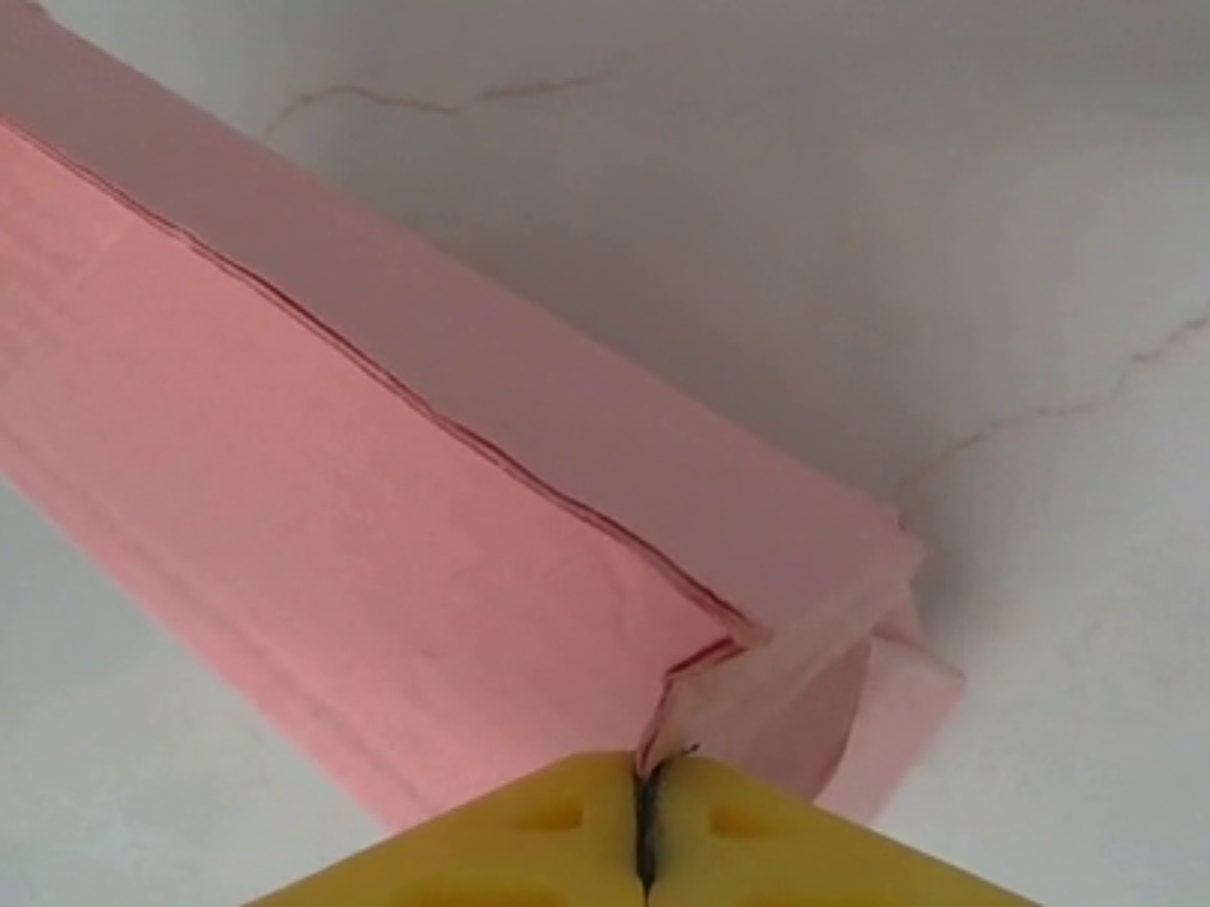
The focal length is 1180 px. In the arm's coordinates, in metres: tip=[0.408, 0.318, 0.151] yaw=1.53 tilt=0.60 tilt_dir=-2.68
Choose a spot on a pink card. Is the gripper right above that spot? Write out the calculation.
Pink card: at (472, 554)
Spot straight below the gripper: (872, 615)
Gap right in the image ≈ -0.024 m
Gap up in the image ≈ 0.019 m
Image right, in the arm's axes = (cos(yaw), sin(yaw)) = (cos(1.53), sin(1.53)) = (0.041, 0.999)
Image up, in the arm's axes = (-sin(yaw), cos(yaw)) = (-0.999, 0.041)
Move = gap right × image right + gap up × image up = -0.024 × (0.041, 0.999) + 0.019 × (-0.999, 0.041) = (-0.020, -0.023) m
New position = tip + move = (0.408, 0.318) + (-0.020, -0.023) = (0.388, 0.295) m
Length of the move = √((-0.020)² + (-0.023)²) = 0.030 m
Lined up (within 0.02 m)? 0.030 ≥ 0.02, so no
